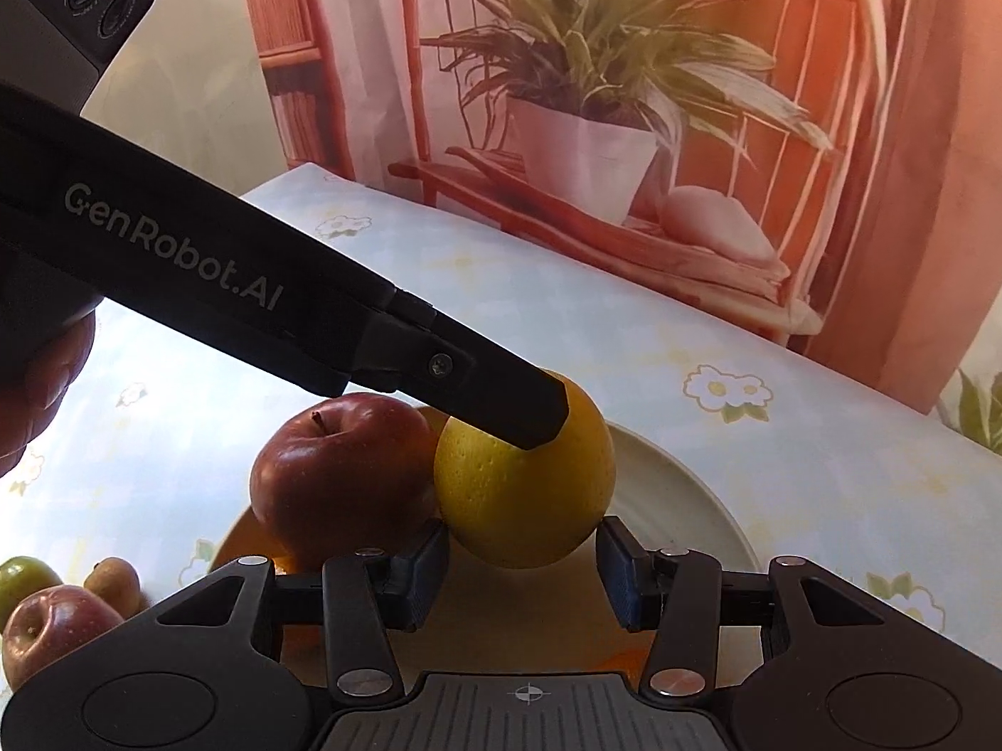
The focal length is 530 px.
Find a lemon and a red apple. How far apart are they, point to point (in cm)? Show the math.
Lemon: pixel (517, 507), depth ≈ 12.5 cm
Red apple: pixel (343, 478), depth ≈ 15.2 cm
Difference across the image ≈ 5.2 cm
Depth difference = 15.2 - 12.5 = 2.7 cm
Straight-line distance = sqrt(difference across the image^2 + depth difference^2) = sqrt(5.2^2 + 2.7^2) = 5.9 cm
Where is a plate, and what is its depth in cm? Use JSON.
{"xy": [493, 619], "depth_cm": 17.4}
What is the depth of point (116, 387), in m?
0.276
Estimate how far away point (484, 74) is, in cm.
38.7
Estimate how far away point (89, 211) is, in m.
0.047
